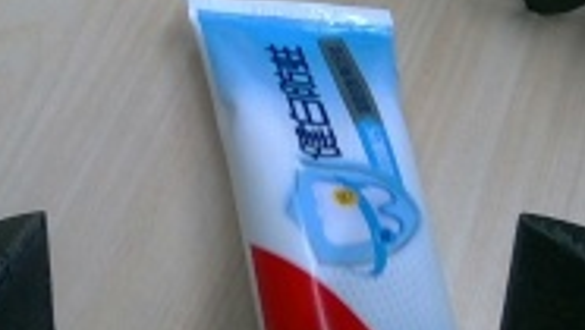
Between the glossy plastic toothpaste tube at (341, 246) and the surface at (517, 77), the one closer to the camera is the glossy plastic toothpaste tube at (341, 246).
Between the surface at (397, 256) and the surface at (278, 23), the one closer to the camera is the surface at (397, 256).
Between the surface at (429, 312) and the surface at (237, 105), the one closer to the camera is the surface at (429, 312).
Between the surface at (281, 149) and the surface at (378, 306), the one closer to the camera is the surface at (378, 306).
